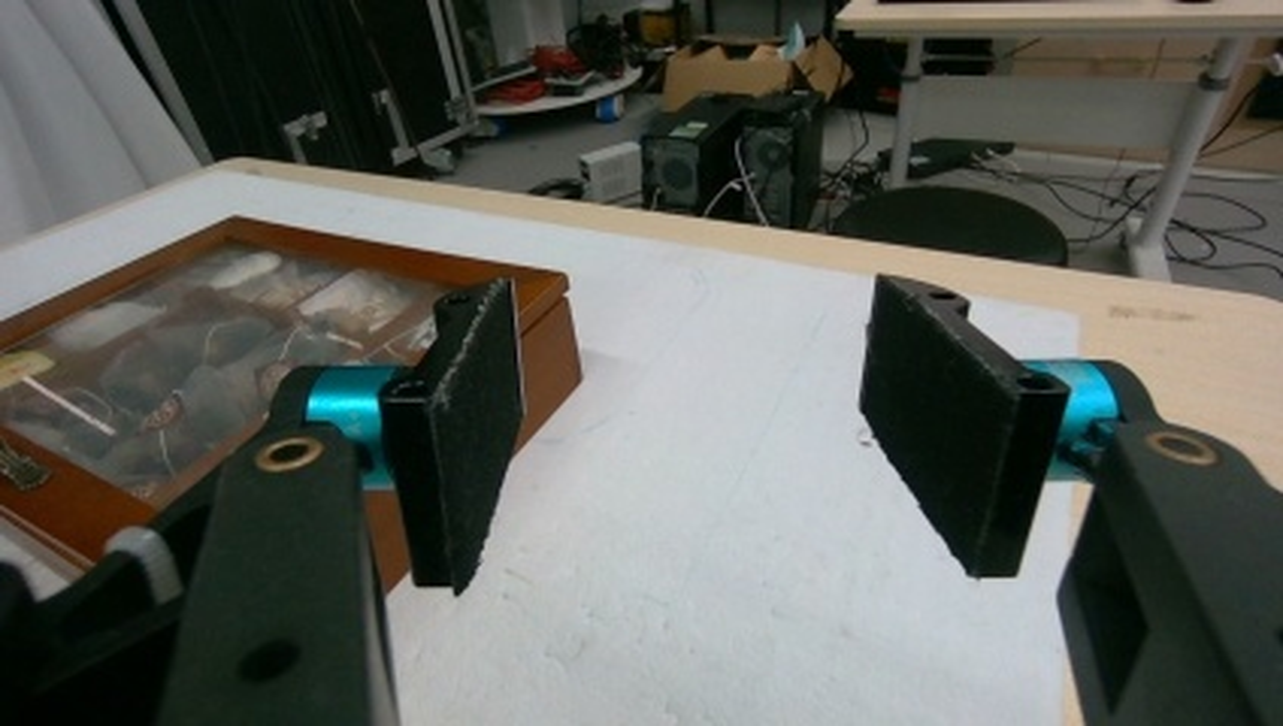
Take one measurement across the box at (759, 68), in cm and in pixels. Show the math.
Real size ≈ 66.1 cm
Endpoints: (667, 75), (842, 62)
Size in the image = √((842 - 667)² + (75 - 62)²) = 175 px
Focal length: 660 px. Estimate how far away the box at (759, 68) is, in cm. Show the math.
Distance = focal length × real size / size in the image = 660 × 66.1 / 175 = 249.3 cm
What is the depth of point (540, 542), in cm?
26.4
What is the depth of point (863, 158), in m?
2.233
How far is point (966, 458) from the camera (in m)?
0.082
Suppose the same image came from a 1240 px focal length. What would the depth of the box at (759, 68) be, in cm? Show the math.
Distance = focal length × real size / size in the image = 1240 × 66.1 / 175 = 468.4 cm
